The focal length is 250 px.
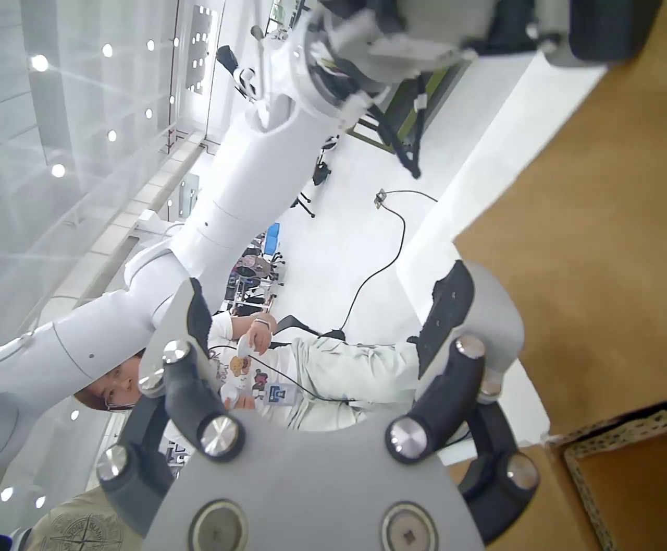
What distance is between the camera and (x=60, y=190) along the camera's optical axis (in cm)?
348.5

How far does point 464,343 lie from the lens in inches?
2.85

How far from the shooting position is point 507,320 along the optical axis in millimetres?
75

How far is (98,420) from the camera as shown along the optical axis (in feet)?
9.140

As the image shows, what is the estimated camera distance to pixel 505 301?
79 millimetres

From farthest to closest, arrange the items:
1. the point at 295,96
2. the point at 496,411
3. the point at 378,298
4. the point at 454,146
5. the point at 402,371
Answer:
the point at 378,298 > the point at 454,146 > the point at 402,371 > the point at 295,96 > the point at 496,411

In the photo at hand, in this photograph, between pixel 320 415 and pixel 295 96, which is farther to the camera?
pixel 320 415

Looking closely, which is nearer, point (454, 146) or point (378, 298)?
point (454, 146)

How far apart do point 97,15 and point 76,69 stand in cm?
85.0

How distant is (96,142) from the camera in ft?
12.491

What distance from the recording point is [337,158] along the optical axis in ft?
9.913

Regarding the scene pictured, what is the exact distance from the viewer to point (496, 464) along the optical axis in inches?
2.37

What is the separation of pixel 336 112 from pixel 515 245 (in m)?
0.141

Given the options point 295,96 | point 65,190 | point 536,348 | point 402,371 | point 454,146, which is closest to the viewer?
point 536,348

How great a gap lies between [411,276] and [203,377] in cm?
40.1

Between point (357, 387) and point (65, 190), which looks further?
point (65, 190)

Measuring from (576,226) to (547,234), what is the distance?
0.41 inches

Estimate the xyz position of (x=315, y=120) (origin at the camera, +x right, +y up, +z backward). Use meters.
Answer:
(-0.008, 0.116, -0.195)

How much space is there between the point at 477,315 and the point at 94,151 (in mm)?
5685

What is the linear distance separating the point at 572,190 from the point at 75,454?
4.514 m

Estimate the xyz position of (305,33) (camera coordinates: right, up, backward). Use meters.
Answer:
(-0.011, 0.137, -0.138)

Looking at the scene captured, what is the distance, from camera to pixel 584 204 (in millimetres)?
86

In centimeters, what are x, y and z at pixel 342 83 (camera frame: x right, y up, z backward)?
(1.1, 11.2, -14.7)
